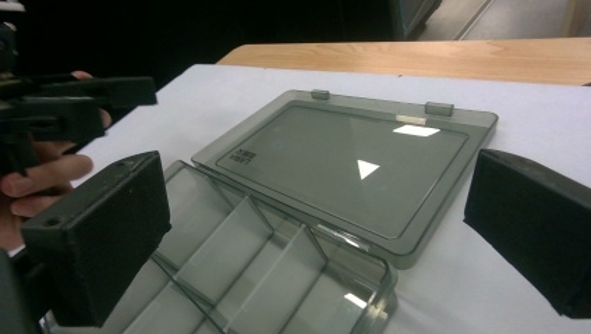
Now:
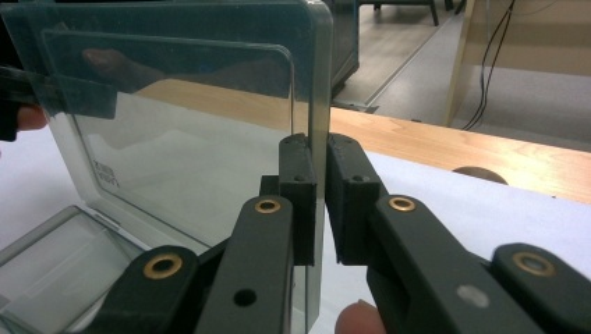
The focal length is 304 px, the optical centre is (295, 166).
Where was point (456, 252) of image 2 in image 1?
on the gripper
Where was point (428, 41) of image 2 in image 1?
out of view
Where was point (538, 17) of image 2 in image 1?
out of view
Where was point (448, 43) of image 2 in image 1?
out of view
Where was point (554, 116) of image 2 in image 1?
out of view
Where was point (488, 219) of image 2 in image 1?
out of view
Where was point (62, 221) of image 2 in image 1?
[172, 174]
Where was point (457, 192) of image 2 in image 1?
[589, 109]
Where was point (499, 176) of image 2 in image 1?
out of view
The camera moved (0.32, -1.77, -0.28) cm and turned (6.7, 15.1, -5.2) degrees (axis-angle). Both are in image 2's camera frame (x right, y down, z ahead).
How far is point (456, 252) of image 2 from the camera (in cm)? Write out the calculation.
In image 1: it moves with the camera, so can't triangulate
Depth ~ 5.6 cm
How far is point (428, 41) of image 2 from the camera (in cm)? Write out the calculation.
In image 1: out of view, so can't triangulate
Depth ~ 245.6 cm
